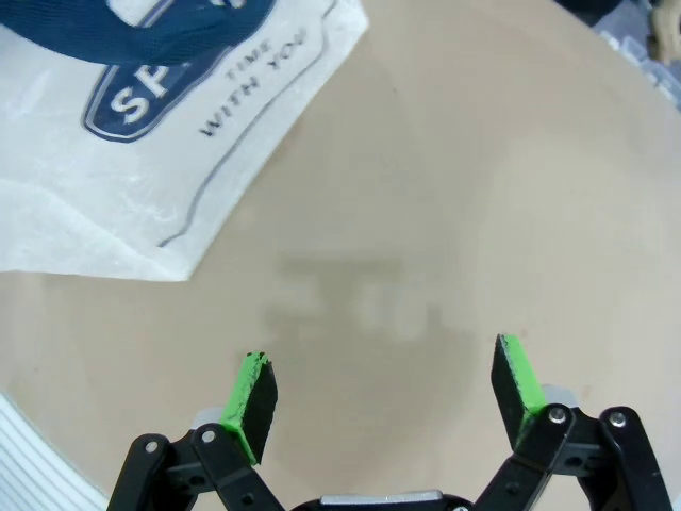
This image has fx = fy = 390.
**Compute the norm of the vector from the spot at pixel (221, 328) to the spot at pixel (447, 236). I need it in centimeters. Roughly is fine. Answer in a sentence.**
The distance of the spot at pixel (221, 328) from the spot at pixel (447, 236) is about 16 centimeters.

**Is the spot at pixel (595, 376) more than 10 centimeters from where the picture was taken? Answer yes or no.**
Yes

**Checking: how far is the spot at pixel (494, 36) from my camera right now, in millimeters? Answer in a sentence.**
The camera is separated from the spot at pixel (494, 36) by 272 millimeters.

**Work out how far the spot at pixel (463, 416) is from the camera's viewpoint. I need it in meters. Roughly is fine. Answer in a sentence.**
The spot at pixel (463, 416) has a depth from the camera of 0.25 meters.

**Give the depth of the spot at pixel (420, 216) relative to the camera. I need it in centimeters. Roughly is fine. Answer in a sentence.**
Relative to the camera, the spot at pixel (420, 216) sits at a depth of 25 centimeters.

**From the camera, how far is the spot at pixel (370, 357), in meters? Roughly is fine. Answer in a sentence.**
Seen from the camera, the spot at pixel (370, 357) lies at a depth of 0.25 meters.

